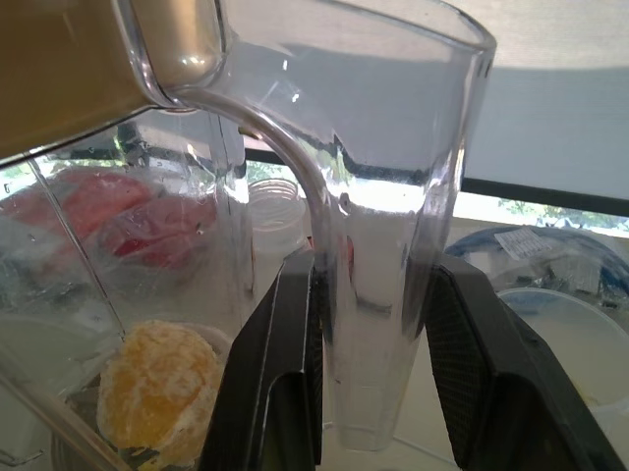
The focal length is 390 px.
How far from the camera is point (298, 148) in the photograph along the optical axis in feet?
0.24

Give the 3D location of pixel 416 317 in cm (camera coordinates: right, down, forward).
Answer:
(2.2, 1.7, 8.2)

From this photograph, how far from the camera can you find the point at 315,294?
73mm

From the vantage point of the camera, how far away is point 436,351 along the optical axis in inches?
3.21

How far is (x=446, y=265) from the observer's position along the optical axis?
0.07 metres

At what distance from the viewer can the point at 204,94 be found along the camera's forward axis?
68mm

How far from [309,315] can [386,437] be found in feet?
0.25

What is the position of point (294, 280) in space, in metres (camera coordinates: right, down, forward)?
(-0.003, 0.008, 0.073)

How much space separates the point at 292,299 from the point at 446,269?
1.18 inches

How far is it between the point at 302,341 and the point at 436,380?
3.7 cm

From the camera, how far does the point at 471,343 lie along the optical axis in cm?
6.3

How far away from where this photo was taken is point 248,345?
6.3 cm

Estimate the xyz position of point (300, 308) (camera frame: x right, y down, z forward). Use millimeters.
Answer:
(-2, 13, 68)

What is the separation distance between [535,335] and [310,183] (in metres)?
0.06

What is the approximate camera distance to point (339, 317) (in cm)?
8.1

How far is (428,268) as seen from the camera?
74 millimetres
